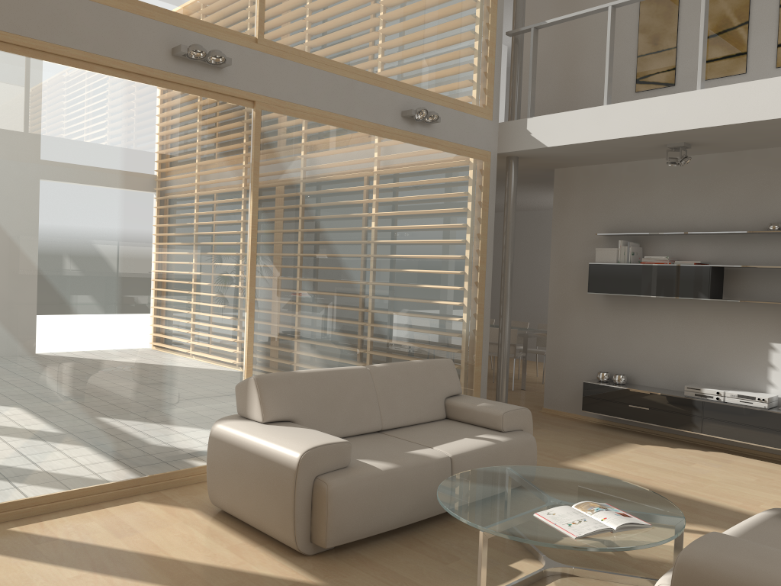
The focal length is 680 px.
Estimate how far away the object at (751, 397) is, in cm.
586.9
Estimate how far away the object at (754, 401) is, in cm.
587.4
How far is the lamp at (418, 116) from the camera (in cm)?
580.9
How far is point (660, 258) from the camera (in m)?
6.440
